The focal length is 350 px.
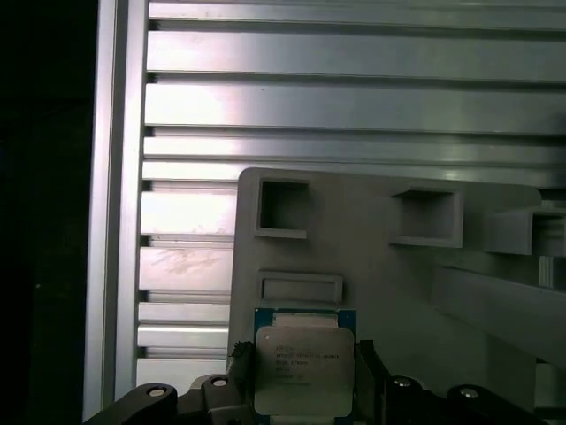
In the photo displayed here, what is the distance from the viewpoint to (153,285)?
0.824 ft

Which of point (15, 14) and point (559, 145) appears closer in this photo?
point (559, 145)

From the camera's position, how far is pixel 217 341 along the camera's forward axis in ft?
0.82

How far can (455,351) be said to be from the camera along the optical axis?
0.24m

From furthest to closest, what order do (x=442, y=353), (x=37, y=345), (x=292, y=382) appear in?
1. (x=37, y=345)
2. (x=442, y=353)
3. (x=292, y=382)

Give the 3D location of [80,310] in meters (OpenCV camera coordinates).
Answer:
(-0.611, 0.287, 1.062)

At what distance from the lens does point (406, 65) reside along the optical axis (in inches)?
10.18

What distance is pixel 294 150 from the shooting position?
0.26 m

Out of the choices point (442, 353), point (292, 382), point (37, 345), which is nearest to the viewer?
point (292, 382)

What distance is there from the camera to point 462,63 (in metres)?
0.26

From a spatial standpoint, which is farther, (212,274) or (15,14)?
(15,14)

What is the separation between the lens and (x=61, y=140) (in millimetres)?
1077

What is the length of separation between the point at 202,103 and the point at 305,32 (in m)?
0.09

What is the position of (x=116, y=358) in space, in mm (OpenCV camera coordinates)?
(-118, 101, 248)

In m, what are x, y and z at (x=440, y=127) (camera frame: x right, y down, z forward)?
(0.118, -0.066, 0.257)

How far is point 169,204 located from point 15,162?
1.12 meters

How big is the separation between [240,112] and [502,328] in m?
0.21

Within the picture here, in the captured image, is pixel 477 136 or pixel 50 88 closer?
pixel 477 136

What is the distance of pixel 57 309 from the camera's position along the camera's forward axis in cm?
106.0

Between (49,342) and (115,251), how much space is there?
105.7 cm

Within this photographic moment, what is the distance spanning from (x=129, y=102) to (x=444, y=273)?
25.2cm

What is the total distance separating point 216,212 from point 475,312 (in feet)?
0.58

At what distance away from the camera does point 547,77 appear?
25.9cm
